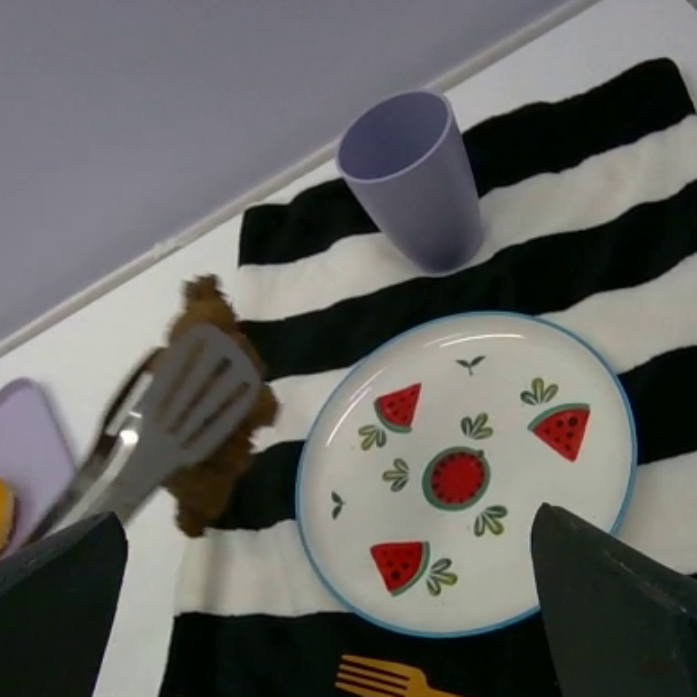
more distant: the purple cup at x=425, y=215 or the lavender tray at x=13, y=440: lavender tray
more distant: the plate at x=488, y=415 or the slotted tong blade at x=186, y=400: plate
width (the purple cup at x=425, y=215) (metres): 0.07
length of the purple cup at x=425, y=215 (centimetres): 11
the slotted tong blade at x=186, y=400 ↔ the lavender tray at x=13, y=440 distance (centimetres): 42
